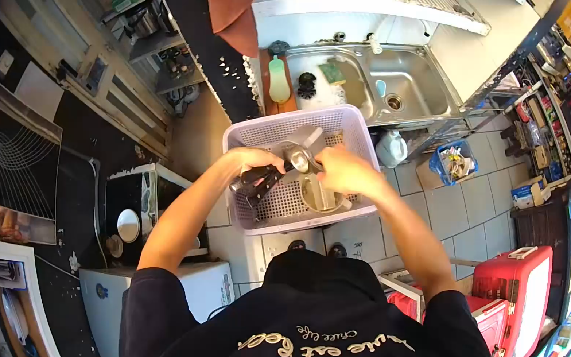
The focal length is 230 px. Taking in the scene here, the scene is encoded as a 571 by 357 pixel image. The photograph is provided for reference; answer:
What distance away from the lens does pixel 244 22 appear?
30.9 cm

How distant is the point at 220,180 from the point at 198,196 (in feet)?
0.190

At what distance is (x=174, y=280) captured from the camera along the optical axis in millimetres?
284

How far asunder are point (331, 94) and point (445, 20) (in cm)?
53.0

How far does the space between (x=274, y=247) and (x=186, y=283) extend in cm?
76.2

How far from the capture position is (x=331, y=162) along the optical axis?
34.3cm

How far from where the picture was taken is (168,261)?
292 mm

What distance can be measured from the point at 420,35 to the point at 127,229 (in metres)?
1.764

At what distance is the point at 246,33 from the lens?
33.1 cm

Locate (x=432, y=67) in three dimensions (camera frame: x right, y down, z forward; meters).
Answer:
(0.708, -0.536, 0.817)

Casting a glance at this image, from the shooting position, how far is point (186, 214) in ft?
1.113

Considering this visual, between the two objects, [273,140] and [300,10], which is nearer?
[300,10]

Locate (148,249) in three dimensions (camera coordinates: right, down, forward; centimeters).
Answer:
(-21.5, 11.2, 29.1)

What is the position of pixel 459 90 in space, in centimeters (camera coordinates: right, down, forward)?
(95.1, -48.2, 87.9)

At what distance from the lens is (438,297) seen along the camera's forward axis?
25.7 cm

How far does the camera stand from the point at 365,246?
1.452 metres

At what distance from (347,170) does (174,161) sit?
2051 mm

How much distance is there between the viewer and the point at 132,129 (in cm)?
138.9

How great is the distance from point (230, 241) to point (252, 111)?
1077 millimetres
